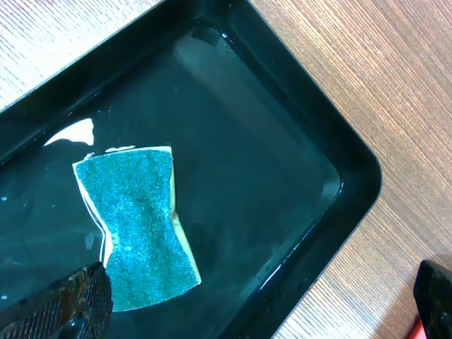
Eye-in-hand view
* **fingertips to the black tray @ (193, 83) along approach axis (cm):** 15.3
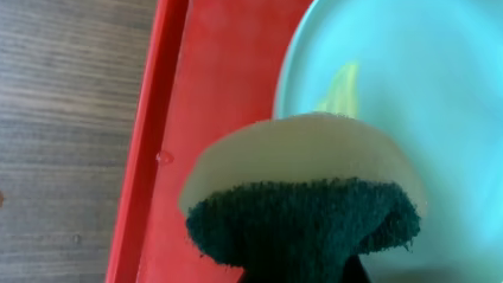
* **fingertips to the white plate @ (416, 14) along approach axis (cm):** 15.8
